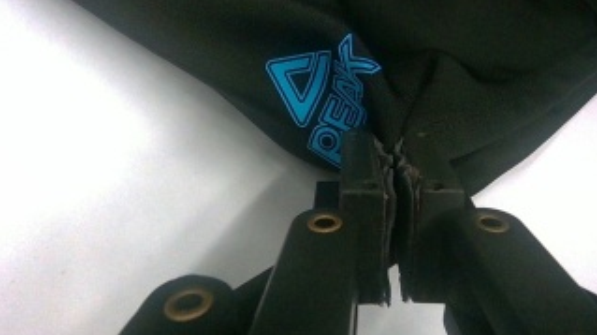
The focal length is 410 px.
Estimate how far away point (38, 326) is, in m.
0.111
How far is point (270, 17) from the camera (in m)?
0.122
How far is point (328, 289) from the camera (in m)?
0.058
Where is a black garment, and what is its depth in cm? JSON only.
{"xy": [502, 14], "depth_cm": 16.8}
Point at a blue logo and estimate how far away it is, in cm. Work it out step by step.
Location: (305, 73)
Edges: (294, 119), (381, 69)
Apparent size = sqrt((381 - 294)^2 + (119 - 69)^2) = 100 px
True size: about 2.9 cm
Depth = focal length * true size / apparent size = 410 * 2.9 / 100 = 11.9 cm
